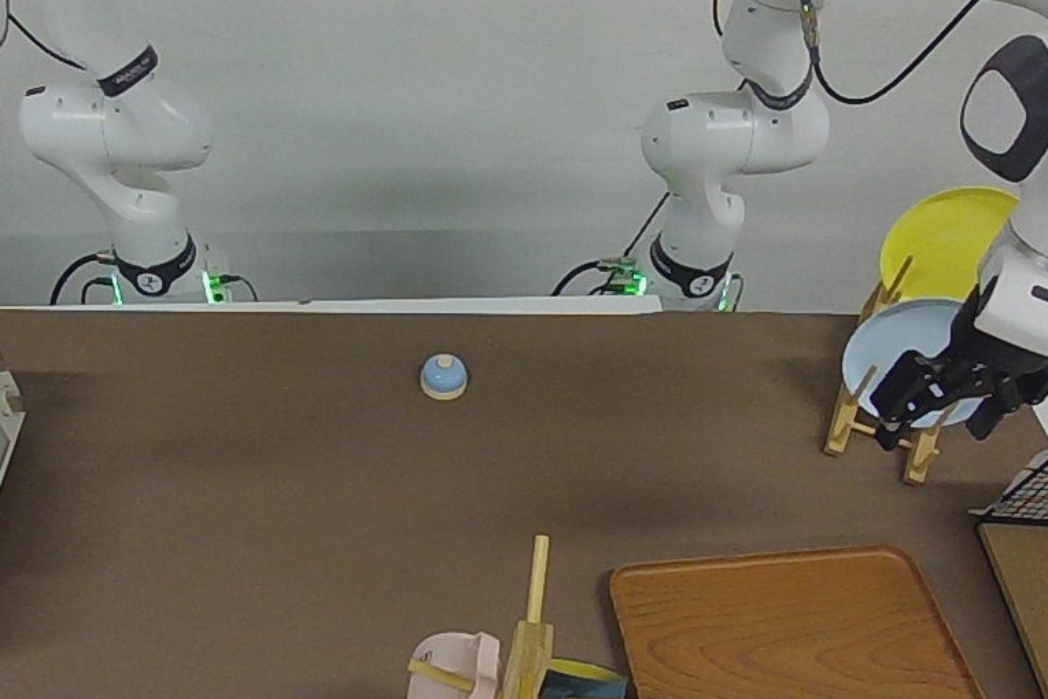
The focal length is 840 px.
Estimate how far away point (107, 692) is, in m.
0.903
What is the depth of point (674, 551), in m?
1.010
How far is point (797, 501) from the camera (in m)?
1.055
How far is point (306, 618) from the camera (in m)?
0.958
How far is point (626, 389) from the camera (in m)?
1.168
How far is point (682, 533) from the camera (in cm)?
103.0
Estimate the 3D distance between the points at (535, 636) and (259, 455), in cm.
59.5
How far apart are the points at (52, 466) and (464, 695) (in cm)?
66.4
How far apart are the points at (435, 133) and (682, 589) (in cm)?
112.6
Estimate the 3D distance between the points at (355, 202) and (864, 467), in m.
1.177
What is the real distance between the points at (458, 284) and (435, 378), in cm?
94.7
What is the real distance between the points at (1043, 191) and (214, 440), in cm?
88.4
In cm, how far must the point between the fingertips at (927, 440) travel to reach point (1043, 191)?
24.8
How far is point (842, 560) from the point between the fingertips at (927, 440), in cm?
28.7
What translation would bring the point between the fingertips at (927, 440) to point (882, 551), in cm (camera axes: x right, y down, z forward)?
10.0, 12.2, 25.6
